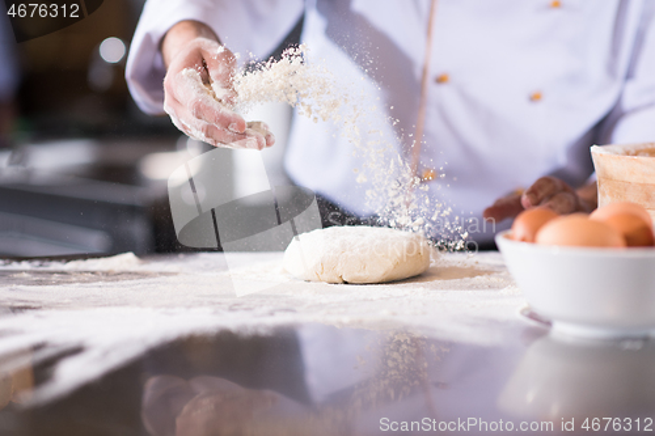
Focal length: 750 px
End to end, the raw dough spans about 15.1 centimeters.
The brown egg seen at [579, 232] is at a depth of 52.1 centimeters.
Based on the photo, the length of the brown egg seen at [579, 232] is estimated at 5.9 centimeters.
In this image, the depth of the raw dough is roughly 76.2 centimeters.
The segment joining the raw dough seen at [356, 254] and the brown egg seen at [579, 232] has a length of 28.3 centimeters.
